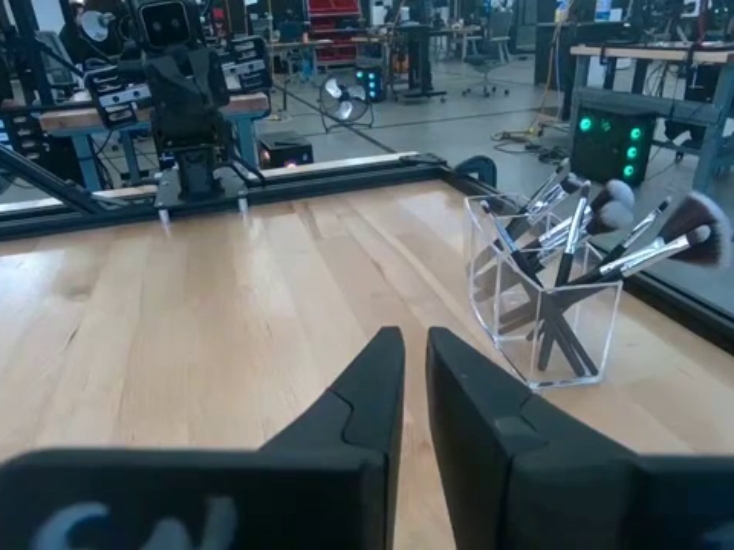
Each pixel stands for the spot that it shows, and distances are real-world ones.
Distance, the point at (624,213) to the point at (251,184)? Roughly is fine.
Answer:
Around 21 in.
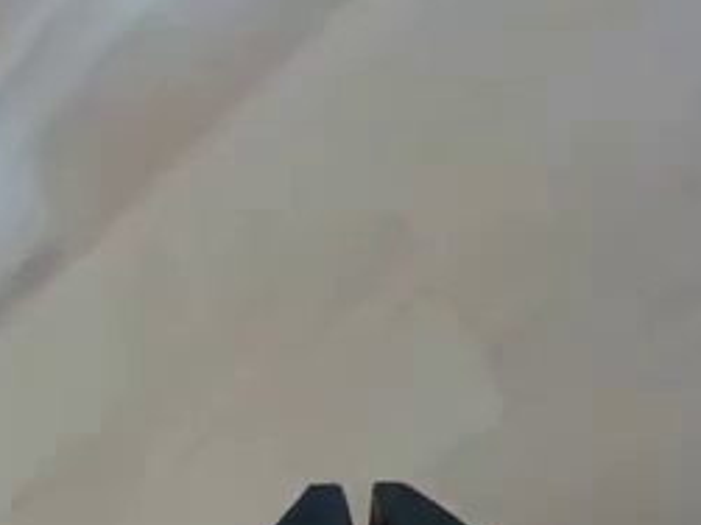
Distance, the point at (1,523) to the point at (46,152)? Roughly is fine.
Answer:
Around 4 in.
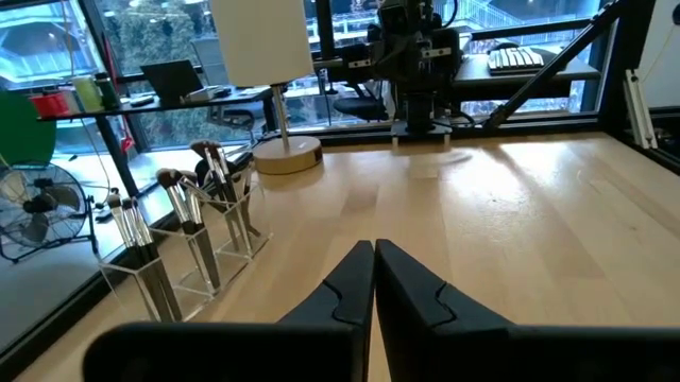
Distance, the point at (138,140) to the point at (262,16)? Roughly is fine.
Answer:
Around 147 in.
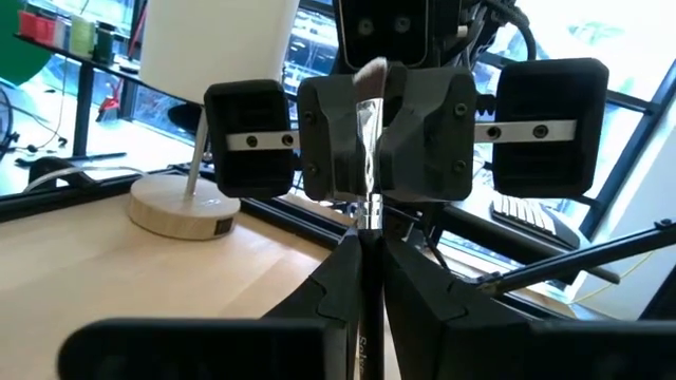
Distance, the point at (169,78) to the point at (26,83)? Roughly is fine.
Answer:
Around 149 in.
